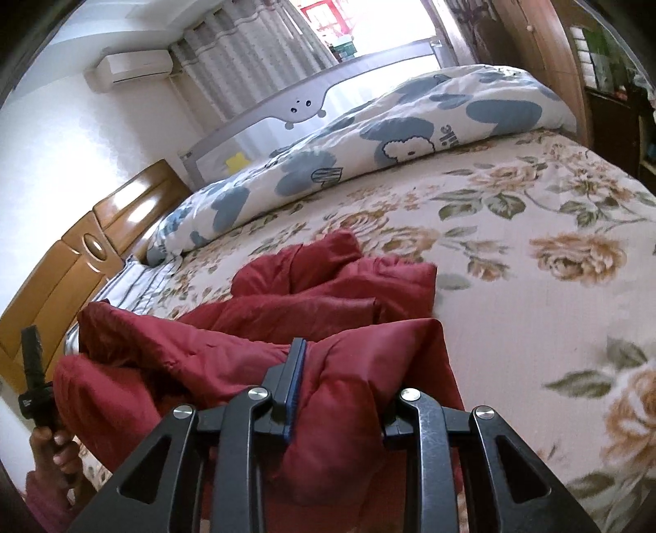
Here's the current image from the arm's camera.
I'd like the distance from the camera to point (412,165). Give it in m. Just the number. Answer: 0.659
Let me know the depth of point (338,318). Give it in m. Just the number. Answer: 0.252
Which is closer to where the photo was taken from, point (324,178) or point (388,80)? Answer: point (324,178)
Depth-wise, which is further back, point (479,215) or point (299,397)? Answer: point (479,215)
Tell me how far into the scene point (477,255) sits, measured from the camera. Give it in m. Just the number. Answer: 0.329
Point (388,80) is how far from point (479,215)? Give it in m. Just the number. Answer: 1.198
